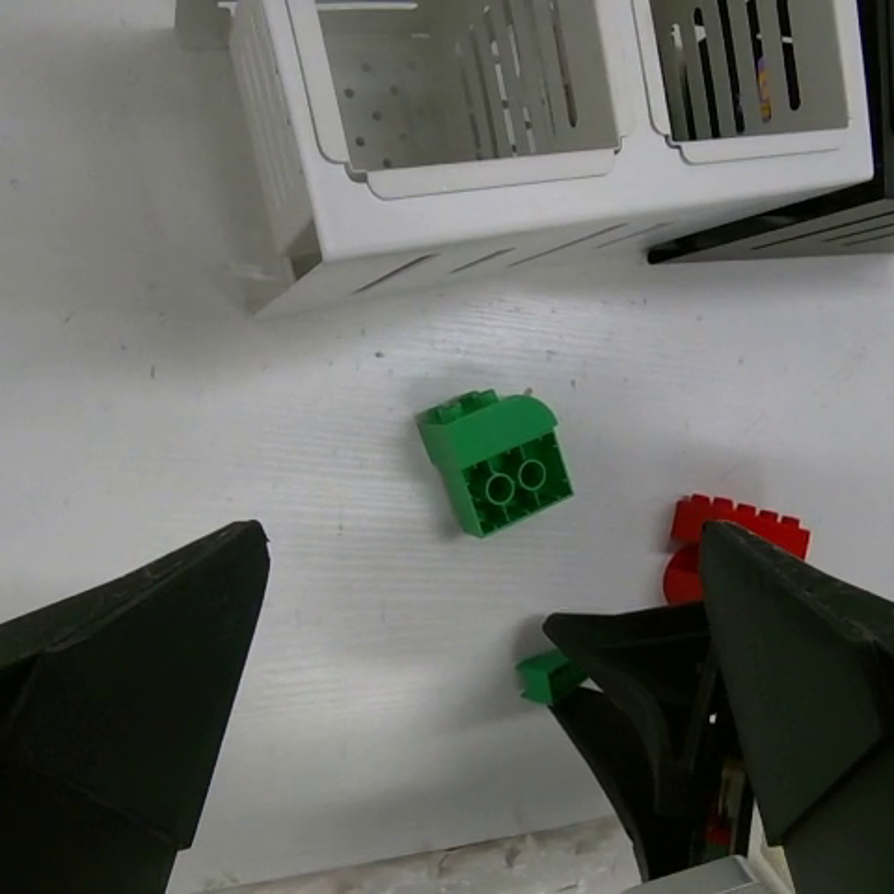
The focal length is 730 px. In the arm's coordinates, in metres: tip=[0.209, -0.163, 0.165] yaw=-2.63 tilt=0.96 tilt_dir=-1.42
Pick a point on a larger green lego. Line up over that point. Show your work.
Larger green lego: pixel (501, 470)
Where the gripper would land: (314, 494)
Error right in the image: about 0.075 m
Error up in the image: about 0.009 m
Image right, in the arm's axes = (cos(yaw), sin(yaw)) = (cos(-2.63), sin(-2.63)) = (-0.872, -0.490)
Image up, in the arm's axes = (-sin(yaw), cos(yaw)) = (0.490, -0.872)
Move = error right * image right + error up * image up = 0.075 * (-0.872, -0.490) + 0.009 * (0.490, -0.872) = (-0.061, -0.045) m
Goal = tip + move = (0.209, -0.163) + (-0.061, -0.045) = (0.148, -0.208) m
Length of the move = sqrt((-0.061)^2 + (-0.045)^2) = 0.076 m
Lined up before the move (within 0.02 m)? 0.076 >= 0.02, so no
